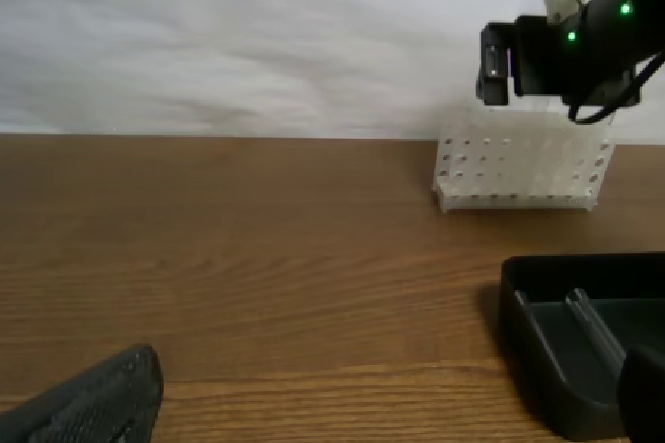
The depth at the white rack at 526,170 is 0.49 metres.
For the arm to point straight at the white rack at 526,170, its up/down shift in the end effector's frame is 0.11 metres down.
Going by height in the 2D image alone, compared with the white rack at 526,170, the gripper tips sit lower.
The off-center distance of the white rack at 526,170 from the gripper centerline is 0.13 metres to the right.
